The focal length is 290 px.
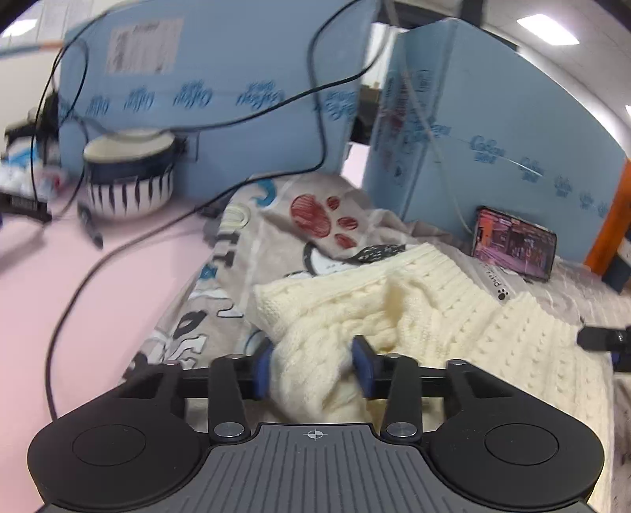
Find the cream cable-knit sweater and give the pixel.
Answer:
(426, 312)

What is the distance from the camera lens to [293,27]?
9.00 inches

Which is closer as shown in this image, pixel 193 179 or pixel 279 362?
pixel 279 362

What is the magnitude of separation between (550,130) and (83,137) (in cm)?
68.2

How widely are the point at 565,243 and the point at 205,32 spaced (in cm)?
62.0

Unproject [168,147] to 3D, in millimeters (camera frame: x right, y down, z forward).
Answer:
(-158, -130, 264)

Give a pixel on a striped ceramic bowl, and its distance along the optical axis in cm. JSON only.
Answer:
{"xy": [128, 172], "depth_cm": 23.3}

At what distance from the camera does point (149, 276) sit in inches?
8.54

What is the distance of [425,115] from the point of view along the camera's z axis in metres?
0.269

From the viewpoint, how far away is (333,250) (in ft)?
0.858

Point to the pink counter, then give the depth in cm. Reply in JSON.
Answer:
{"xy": [138, 289], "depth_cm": 20.2}

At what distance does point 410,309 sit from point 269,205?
0.157 m

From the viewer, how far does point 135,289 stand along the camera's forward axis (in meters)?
0.202

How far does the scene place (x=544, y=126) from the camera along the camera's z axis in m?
0.264

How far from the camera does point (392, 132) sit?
1.100ft

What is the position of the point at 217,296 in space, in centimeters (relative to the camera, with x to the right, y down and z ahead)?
(-6.5, 1.6, 18.3)

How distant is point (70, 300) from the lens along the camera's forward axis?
0.584 ft

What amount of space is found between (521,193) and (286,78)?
0.327 metres
